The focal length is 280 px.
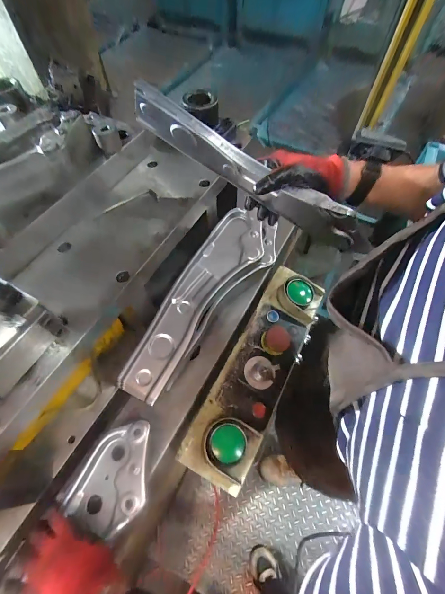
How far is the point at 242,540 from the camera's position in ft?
3.37

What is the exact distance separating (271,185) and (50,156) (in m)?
0.37

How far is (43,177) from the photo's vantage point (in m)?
0.47

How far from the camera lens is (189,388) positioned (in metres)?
0.57

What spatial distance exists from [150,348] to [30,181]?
1.110ft

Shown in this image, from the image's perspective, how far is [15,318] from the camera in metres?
0.32

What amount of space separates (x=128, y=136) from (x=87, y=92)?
162 mm

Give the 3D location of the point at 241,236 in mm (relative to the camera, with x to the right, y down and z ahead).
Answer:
(41, -130, 603)

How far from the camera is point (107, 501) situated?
0.44m

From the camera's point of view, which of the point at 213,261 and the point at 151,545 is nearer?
the point at 213,261

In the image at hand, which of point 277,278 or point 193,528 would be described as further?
point 193,528

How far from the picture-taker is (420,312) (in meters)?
0.24

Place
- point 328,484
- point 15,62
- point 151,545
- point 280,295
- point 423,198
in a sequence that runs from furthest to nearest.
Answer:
point 151,545, point 15,62, point 280,295, point 328,484, point 423,198

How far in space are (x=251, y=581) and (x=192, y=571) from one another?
20.7 cm

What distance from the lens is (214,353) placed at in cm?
59.8

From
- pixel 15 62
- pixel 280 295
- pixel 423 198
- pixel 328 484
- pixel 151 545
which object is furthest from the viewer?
pixel 151 545

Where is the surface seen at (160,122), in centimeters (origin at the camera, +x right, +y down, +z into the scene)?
(-9.3, -26.2, 42.4)

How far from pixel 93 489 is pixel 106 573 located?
11.7cm

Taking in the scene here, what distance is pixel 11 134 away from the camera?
19.13 inches

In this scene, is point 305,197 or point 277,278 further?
point 277,278

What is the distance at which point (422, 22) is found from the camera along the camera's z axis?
0.66m

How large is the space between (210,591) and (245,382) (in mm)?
916

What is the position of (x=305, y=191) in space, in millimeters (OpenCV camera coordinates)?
(123, -156, 419)
